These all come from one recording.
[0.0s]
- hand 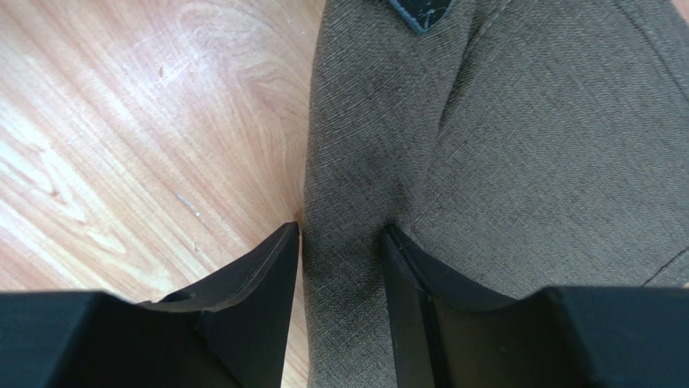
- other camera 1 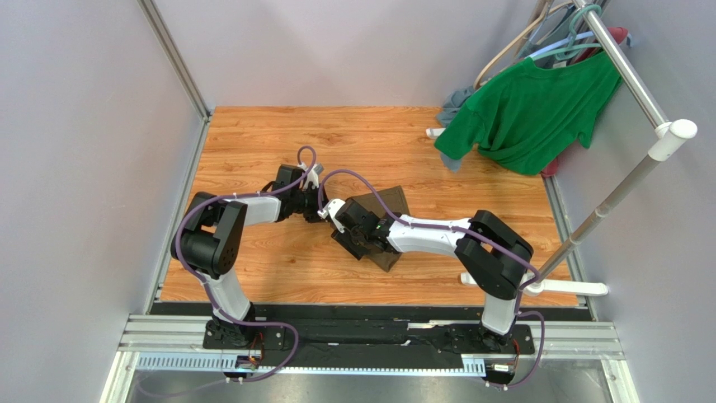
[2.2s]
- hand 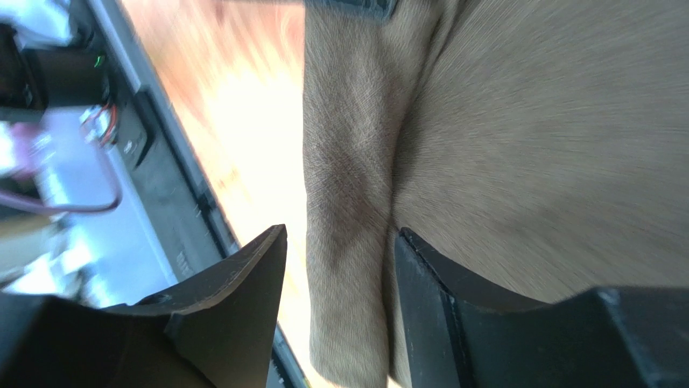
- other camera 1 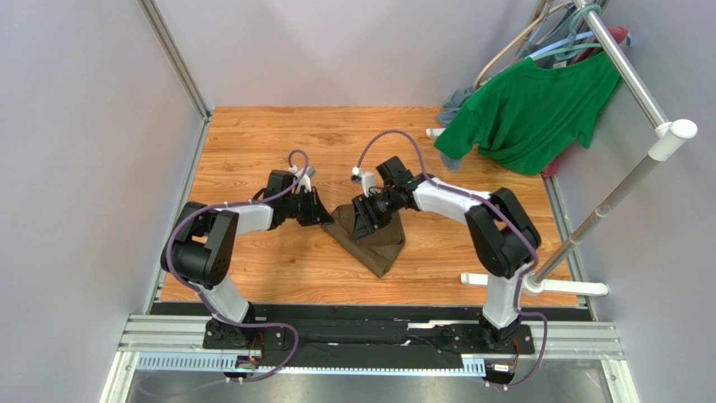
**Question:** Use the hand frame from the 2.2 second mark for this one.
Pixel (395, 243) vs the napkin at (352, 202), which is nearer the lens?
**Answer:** Pixel (395, 243)

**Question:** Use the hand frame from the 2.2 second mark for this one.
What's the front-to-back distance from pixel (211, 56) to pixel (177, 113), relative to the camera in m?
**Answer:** 0.054 meters

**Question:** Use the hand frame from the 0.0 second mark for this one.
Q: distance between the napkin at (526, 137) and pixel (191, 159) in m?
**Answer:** 0.144 meters

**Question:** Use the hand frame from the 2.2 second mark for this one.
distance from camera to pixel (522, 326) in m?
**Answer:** 0.045 meters

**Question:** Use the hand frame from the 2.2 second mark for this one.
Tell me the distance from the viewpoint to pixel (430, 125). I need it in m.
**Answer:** 0.166 meters

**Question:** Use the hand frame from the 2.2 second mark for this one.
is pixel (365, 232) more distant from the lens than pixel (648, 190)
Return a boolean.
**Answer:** True

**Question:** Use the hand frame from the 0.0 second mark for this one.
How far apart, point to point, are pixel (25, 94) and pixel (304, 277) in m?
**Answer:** 0.128 meters

